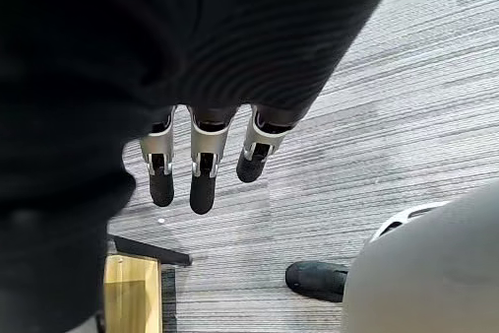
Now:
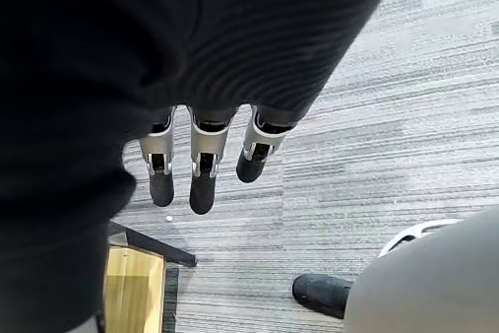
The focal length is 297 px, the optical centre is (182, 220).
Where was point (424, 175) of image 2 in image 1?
[402, 153]
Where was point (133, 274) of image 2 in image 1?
[129, 279]
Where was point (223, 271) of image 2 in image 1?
[218, 267]
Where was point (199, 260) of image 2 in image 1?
[193, 259]
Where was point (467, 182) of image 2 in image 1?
[444, 156]
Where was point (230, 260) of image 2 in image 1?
[224, 256]
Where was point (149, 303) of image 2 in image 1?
[147, 306]
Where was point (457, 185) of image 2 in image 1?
[435, 160]
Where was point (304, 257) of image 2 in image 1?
[294, 246]
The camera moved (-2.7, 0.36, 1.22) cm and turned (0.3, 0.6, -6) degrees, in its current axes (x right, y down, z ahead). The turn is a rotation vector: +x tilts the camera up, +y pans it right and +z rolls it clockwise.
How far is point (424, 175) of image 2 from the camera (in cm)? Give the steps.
In image 1: (402, 153)
Lens distortion: small
Without the rotation = (402, 153) rotated by (-0.3, -0.6, 6) degrees = (403, 178)
Shift in x = 403 - 424 = -21 px
Pixels from centre = 403 - 182 = 221 px
Depth = (focal length * move right - pixels from centre * move ahead) / shift = (297 * (-2.7) - 221 * 1.22) / (-21) = (-801.9 - 269.62) / (-21) = -1071.52 / (-21) = 51.0 cm
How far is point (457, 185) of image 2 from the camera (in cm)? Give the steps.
In image 1: (435, 160)
Lens distortion: small
Without the rotation = (435, 160) rotated by (-0.3, -0.6, 6) degrees = (434, 188)
Shift in x = 434 - 457 = -23 px
Pixels from centre = 434 - 182 = 252 px
Depth = (focal length * move right - pixels from centre * move ahead) / shift = (297 * (-2.7) - 252 * 1.22) / (-23) = (-801.9 - 307.44) / (-23) = -1109.34 / (-23) = 48.2 cm
